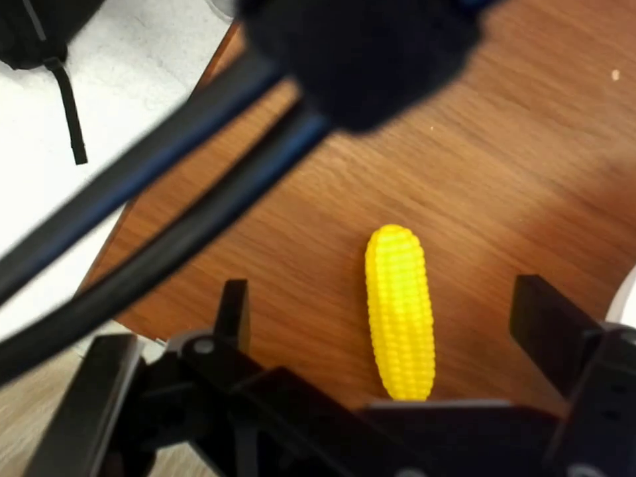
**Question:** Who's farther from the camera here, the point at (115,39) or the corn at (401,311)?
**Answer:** the point at (115,39)

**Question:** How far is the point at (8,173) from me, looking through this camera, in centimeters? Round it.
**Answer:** 100 centimeters.

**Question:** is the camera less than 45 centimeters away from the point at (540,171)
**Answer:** yep

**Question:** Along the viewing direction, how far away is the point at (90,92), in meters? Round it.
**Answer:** Roughly 1.01 meters from the viewpoint.

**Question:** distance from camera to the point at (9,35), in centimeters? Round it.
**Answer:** I'd say 86 centimeters.

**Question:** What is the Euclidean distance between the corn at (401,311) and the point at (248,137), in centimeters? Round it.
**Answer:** Just about 12 centimeters.

